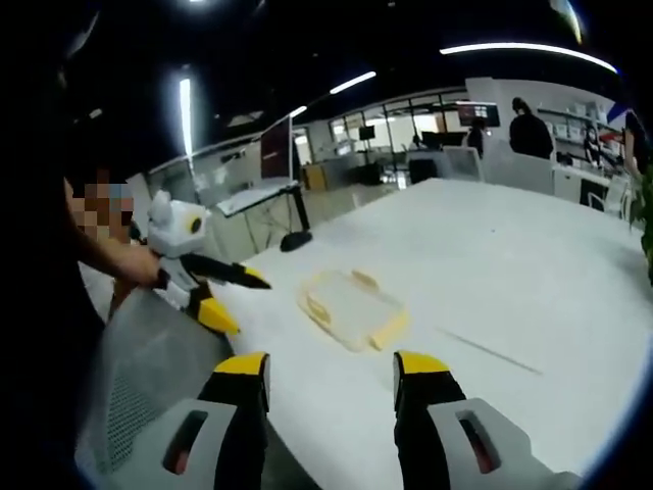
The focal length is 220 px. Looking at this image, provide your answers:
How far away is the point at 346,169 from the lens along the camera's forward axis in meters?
4.839

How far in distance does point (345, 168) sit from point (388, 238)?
15.432 ft

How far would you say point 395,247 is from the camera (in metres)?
0.470

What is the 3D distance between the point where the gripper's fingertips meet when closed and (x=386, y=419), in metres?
0.127

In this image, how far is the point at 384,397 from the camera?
0.185 metres

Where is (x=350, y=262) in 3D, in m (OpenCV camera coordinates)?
(0.042, 0.027, 0.456)

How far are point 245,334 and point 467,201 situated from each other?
0.784m

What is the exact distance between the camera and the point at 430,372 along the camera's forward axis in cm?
7.7

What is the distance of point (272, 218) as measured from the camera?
1008mm

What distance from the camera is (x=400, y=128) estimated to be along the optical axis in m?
4.514

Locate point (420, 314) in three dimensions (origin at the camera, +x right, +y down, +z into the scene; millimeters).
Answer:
(129, 93, 280)

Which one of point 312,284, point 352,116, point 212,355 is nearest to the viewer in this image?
point 212,355

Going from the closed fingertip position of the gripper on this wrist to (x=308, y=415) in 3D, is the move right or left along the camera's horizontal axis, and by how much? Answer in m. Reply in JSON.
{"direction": "left", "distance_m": 0.035}

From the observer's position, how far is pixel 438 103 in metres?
3.646

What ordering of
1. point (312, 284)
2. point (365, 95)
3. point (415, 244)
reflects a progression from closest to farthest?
1. point (312, 284)
2. point (415, 244)
3. point (365, 95)

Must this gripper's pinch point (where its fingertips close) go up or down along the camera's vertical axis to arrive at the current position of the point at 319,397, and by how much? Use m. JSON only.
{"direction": "down", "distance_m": 0.110}

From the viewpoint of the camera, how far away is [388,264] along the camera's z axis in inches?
16.35

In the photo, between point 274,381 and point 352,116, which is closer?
point 274,381

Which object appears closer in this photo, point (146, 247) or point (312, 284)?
point (146, 247)

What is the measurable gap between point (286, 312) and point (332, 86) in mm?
5164

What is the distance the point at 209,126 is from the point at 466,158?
16.323 ft

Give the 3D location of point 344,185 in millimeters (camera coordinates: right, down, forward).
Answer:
(319, -1531, 4917)

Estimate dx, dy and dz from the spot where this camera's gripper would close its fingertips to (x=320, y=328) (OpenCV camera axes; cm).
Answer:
(-2.6, 6.0, 17.5)

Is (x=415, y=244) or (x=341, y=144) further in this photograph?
(x=341, y=144)

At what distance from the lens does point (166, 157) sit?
3798 mm

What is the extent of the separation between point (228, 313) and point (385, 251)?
35.4cm

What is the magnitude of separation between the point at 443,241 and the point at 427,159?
3980 mm
